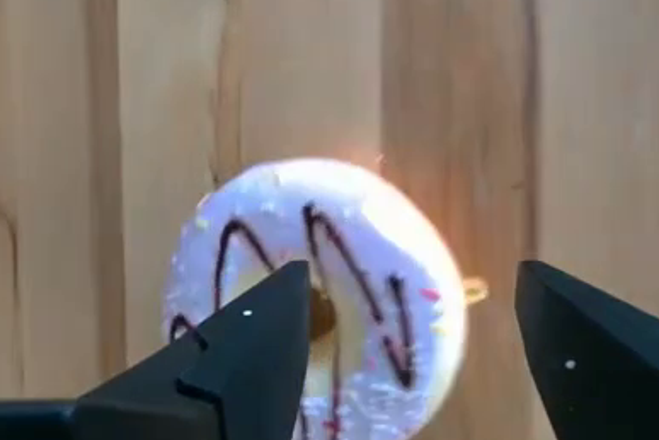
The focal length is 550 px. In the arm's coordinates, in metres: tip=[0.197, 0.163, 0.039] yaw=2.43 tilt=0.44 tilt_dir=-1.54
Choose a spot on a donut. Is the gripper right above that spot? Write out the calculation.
Donut: pixel (310, 210)
Where the gripper would land: (444, 263)
Error right in the image ≈ -0.032 m
Error up in the image ≈ 0.012 m
Image right, in the arm's axes = (cos(yaw), sin(yaw)) = (cos(2.43), sin(2.43)) = (-0.757, 0.653)
Image up, in the arm's axes = (-sin(yaw), cos(yaw)) = (-0.653, -0.757)
Move = error right × image right + error up × image up = -0.032 × (-0.757, 0.653) + 0.012 × (-0.653, -0.757) = (0.016, -0.030) m
Target = tip + move = (0.197, 0.163) + (0.016, -0.030) = (0.213, 0.133) m
Length of the move = √(0.016² + (-0.030)²) = 0.034 m
Lined up (within 0.02 m)? 0.034 ≥ 0.02, so no
